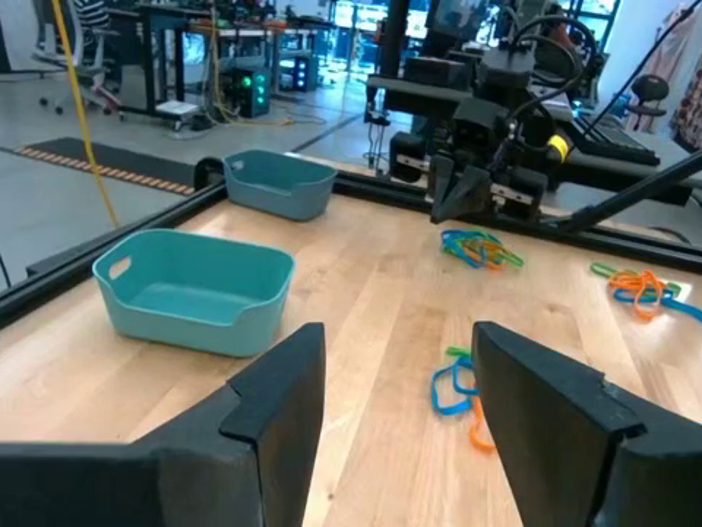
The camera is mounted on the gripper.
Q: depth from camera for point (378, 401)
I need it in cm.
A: 36.7 centimeters
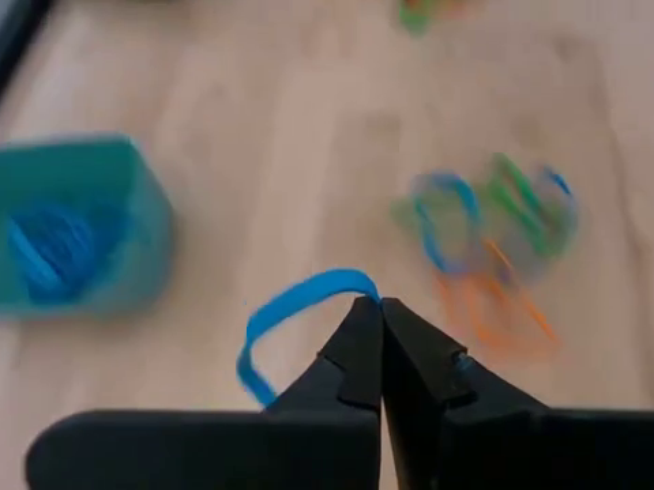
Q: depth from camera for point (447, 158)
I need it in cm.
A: 29.7 centimeters
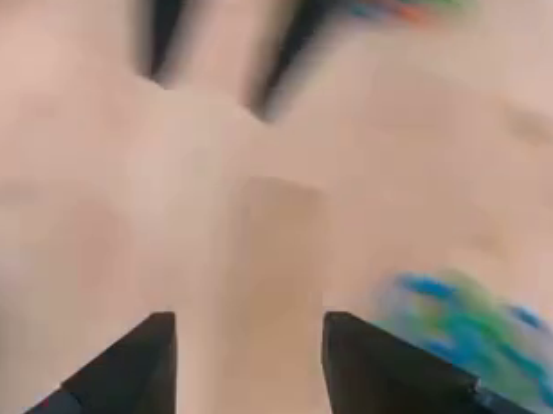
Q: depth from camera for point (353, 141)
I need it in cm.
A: 32.0 centimeters
